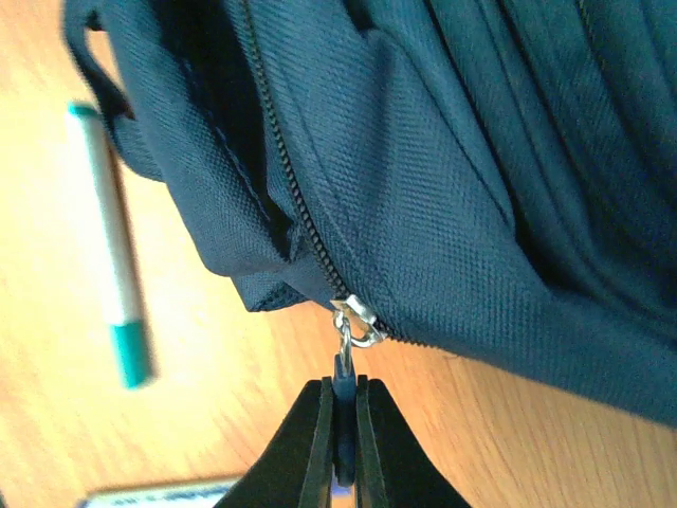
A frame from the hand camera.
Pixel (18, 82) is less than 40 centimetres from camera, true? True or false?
True

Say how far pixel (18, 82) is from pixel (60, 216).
In the real scene, pixel (18, 82) and pixel (60, 216) are separated by 5.9 centimetres, point to point.

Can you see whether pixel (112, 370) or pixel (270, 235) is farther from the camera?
Out of pixel (112, 370) and pixel (270, 235), the one further from the camera is pixel (112, 370).

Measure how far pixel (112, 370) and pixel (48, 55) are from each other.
The distance from pixel (112, 370) to pixel (48, 55) is 13.8 centimetres.

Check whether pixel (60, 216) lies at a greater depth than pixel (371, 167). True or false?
True

